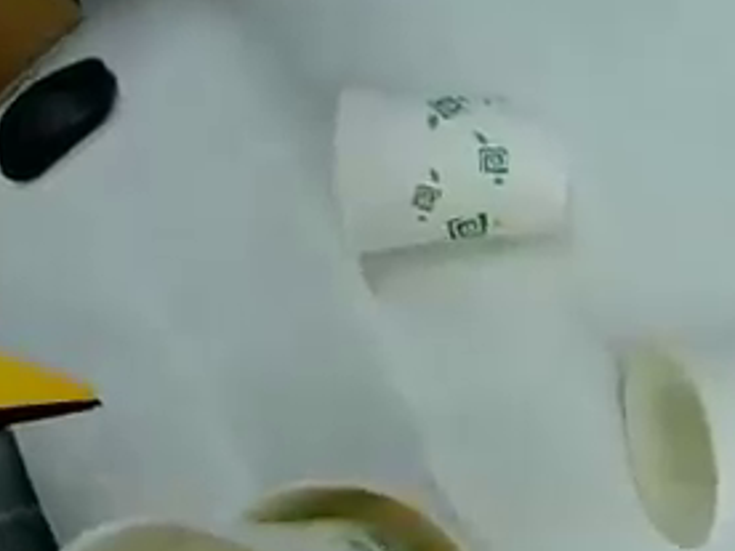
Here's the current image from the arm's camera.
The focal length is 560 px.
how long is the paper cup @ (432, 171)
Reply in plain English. The longest side of the paper cup @ (432, 171) is approximately 0.082 metres.
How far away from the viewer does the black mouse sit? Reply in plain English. Judging by eye, the black mouse is 0.273 metres from the camera.
